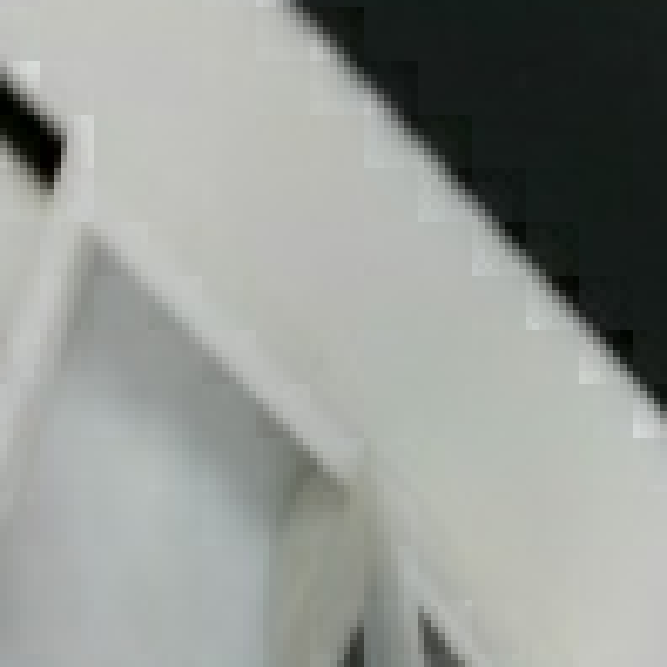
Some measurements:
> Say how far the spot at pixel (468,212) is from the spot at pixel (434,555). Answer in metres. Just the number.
0.024
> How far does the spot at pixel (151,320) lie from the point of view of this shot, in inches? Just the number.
6.2
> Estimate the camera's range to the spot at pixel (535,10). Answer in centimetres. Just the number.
15.4
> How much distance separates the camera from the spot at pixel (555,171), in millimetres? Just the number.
156
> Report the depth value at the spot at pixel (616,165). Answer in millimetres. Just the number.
156
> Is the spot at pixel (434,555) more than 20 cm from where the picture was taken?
No.
